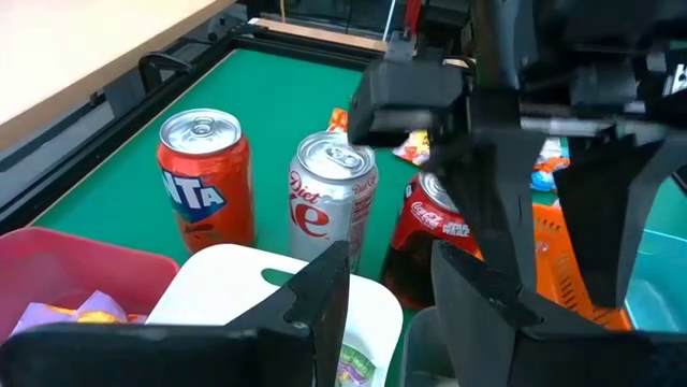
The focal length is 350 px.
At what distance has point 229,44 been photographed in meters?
0.627

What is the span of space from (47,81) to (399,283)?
51.4 centimetres

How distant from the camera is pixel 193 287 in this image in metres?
0.215

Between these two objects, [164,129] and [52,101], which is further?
[52,101]

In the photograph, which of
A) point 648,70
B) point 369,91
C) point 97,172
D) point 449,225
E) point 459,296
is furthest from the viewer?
point 97,172

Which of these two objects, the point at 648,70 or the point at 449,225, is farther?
the point at 449,225

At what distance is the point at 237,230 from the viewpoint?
0.937 feet

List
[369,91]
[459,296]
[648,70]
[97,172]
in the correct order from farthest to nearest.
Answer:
[97,172] > [648,70] > [369,91] > [459,296]

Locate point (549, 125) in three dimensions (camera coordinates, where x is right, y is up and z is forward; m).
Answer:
(0.088, 0.031, 0.150)

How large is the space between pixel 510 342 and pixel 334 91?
1.774 feet

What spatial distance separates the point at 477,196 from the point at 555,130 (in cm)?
4.5

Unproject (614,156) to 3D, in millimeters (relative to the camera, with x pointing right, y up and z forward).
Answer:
(122, 18, 156)

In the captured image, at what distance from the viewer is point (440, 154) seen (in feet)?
0.495

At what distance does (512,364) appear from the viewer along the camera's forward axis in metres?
0.059

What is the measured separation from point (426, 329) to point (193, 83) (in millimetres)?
496

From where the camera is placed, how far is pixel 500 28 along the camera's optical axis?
5.67 inches

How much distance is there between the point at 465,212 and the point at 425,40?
1.690 feet

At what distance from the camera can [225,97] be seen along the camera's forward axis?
0.513m

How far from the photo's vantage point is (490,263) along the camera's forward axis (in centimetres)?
15.3

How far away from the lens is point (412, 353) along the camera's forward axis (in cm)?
23.6

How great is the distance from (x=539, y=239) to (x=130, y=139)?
474 millimetres

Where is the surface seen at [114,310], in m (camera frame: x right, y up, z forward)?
(-0.165, -0.080, 0.244)
